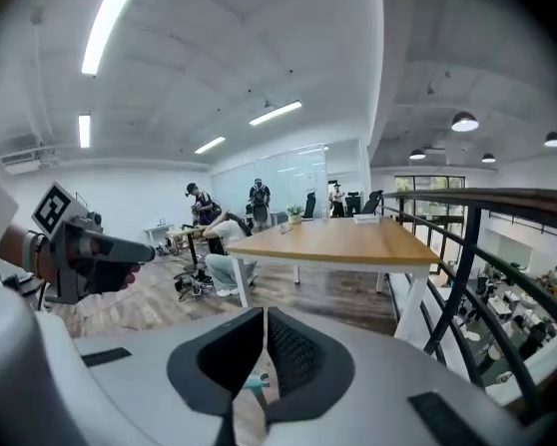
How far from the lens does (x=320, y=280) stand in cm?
176.8

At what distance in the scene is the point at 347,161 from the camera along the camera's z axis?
17.965ft

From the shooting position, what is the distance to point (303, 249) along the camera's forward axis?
2.205 feet

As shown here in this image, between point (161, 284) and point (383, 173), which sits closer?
point (161, 284)

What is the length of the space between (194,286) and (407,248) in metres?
2.064

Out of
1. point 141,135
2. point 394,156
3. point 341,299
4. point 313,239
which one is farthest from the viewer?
point 394,156

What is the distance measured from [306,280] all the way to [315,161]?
3.207 metres

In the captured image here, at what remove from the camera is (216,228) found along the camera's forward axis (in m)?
1.507

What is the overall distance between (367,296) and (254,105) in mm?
4615

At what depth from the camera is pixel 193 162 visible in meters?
4.915

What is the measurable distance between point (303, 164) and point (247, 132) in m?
2.288

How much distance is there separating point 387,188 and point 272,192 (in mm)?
4696

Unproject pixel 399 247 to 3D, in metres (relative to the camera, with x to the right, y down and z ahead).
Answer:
(0.503, 0.095, 0.533)

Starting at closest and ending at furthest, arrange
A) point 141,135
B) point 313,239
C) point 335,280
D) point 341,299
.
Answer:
1. point 313,239
2. point 341,299
3. point 335,280
4. point 141,135

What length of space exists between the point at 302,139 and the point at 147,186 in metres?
4.981

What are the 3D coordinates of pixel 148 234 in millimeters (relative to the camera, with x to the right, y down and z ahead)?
(-4126, 322, 3834)

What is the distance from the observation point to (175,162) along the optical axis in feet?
13.994

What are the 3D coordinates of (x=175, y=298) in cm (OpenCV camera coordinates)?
(-129.1, 94.2, 151.3)

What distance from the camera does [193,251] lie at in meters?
2.503

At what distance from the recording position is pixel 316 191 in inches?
155.19

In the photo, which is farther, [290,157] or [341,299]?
[290,157]

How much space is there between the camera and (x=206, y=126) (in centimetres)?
411.0
